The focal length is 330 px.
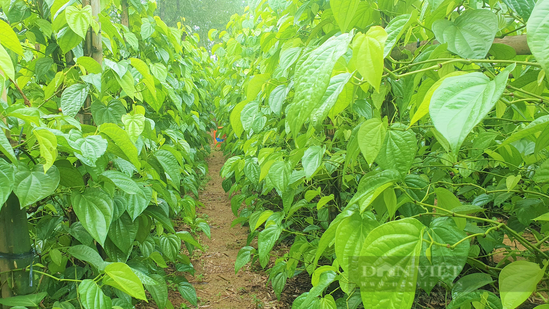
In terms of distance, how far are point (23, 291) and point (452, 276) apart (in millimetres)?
1215

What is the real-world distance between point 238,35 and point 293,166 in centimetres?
319

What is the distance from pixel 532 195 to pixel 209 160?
6.30 meters

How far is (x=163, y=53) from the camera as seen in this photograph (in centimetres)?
253

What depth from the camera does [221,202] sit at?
4.53 meters

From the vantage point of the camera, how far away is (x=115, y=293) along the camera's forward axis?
1.48 meters

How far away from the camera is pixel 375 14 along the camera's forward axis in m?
1.06

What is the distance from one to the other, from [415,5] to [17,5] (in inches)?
74.2

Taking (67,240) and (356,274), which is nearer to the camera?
(356,274)

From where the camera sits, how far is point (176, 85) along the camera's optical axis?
288cm

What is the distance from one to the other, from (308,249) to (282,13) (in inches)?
54.0

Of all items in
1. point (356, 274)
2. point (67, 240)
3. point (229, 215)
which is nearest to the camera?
point (356, 274)

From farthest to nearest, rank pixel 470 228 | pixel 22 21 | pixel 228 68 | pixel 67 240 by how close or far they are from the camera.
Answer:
pixel 228 68, pixel 22 21, pixel 67 240, pixel 470 228

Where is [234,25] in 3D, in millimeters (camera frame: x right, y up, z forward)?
(-499, 1608, 4124)

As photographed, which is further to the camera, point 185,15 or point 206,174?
point 185,15

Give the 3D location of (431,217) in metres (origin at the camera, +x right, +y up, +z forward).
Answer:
(0.45, -0.18, 0.95)

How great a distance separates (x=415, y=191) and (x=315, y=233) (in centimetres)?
126

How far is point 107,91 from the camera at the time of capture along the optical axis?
1737 millimetres

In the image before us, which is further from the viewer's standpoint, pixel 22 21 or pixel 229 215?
pixel 229 215

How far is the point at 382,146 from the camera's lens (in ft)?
2.73

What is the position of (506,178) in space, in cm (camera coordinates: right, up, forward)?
(81, -9, 116)

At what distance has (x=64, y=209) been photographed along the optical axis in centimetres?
134

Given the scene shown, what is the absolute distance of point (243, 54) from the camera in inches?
142
